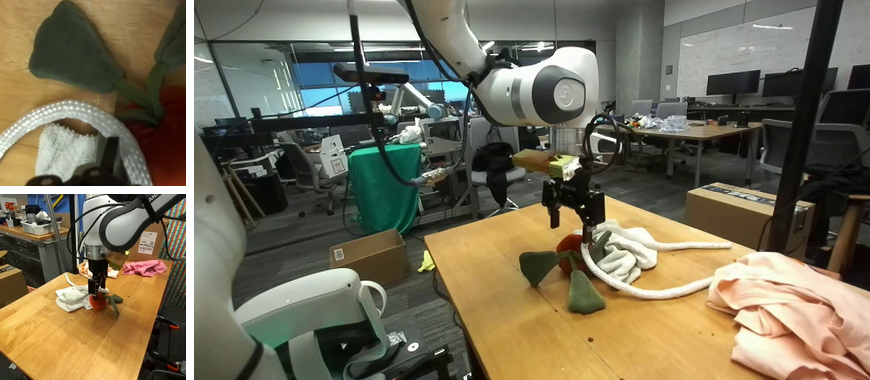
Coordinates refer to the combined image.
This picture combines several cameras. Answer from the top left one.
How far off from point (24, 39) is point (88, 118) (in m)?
0.091

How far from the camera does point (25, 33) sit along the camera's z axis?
239 millimetres

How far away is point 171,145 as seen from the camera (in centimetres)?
16.8

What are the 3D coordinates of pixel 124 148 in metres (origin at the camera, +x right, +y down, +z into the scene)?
(0.020, 0.036, 0.172)

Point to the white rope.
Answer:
(63, 110)

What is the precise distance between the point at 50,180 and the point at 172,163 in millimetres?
88

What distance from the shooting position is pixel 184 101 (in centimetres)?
18.1

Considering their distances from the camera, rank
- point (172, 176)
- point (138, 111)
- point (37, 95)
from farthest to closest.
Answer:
point (37, 95), point (138, 111), point (172, 176)

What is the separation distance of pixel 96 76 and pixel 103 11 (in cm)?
5.7

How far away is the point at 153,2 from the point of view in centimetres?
21.6

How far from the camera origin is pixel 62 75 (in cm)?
22.1

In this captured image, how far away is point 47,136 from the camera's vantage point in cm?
22.7

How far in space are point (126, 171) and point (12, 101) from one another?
13.0 cm

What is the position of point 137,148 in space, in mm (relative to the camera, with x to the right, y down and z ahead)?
(29, 36, 171)

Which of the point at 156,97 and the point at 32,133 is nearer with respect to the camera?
the point at 156,97

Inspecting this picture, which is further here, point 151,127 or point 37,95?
point 37,95

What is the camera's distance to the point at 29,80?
0.806 ft

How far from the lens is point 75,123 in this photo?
23.6 centimetres
